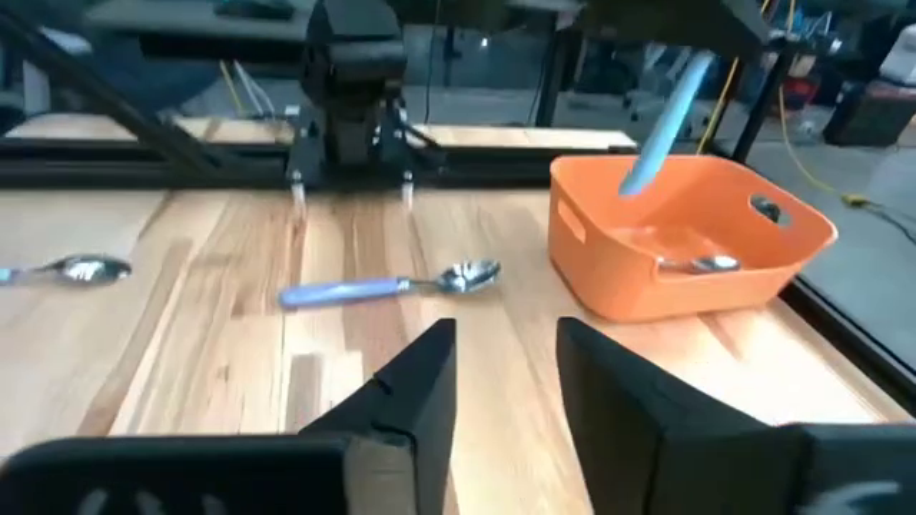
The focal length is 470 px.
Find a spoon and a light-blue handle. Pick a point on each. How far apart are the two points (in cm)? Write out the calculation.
Spoon: pixel (468, 276), depth ≈ 36.2 cm
Light-blue handle: pixel (325, 293), depth ≈ 33.8 cm
Gap across the image ≈ 10.5 cm
Depth gap = 36.2 - 33.8 = 2.4 cm
Distance = √(gap across the image² + depth gap²) = √(10.5² + 2.4²) = 10.8 cm
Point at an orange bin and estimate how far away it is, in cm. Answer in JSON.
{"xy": [692, 219], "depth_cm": 46.2}
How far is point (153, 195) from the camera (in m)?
0.426
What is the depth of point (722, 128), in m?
3.287
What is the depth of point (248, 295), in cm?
33.5
